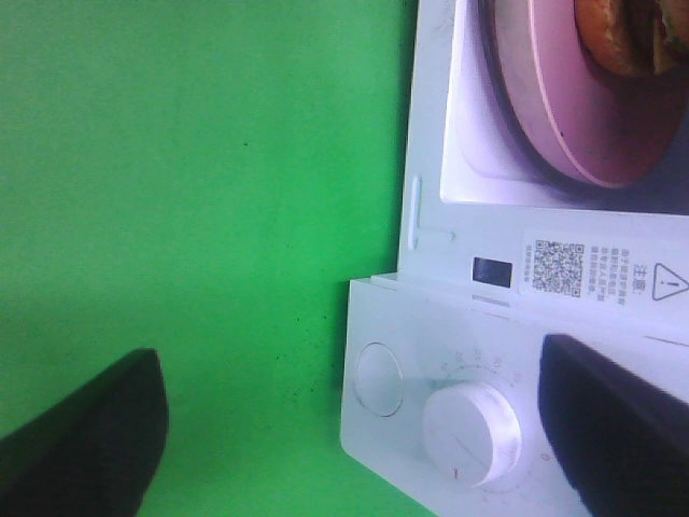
**Question:** Suppose the photo is turned upside down. Does the round button seen at column 378, row 379 end up nearer the bottom than the burger seen at column 630, row 39?
**Answer:** no

**Question:** If this image were rotated 180 degrees, which side of the gripper would the white knob seen at column 472, row 430 be on, left or right?
**Answer:** left

**Question:** Swiping on a touchscreen showing this image from the white knob seen at column 472, row 430 straight over to the burger seen at column 630, row 39, would the swipe go left or right?
**Answer:** right

**Question:** Calling sorted(objects, key=lambda o: o.y) on pixel coordinates with y pointing down, which is last, the burger seen at column 630, row 39 or the white knob seen at column 472, row 430?
**Answer:** the white knob

**Question:** Is 'go right' good advice for getting the gripper to the burger seen at column 630, row 39, judging by the camera view?
**Answer:** yes

